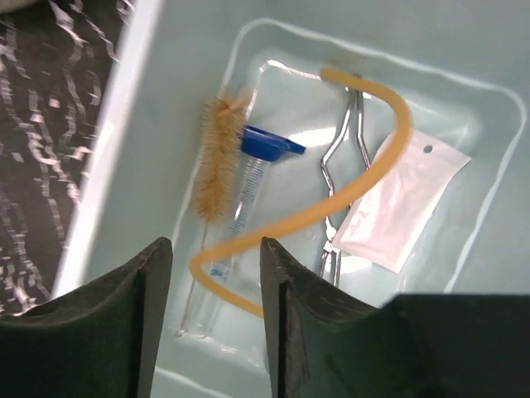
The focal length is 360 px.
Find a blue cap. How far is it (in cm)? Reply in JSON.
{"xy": [264, 145], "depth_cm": 23.2}
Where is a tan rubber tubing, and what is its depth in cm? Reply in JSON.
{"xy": [330, 206], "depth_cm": 26.1}
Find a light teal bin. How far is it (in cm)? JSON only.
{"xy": [479, 58], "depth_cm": 19.2}
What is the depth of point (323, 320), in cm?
6.1
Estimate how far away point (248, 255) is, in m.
0.281
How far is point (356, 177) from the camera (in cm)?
25.9
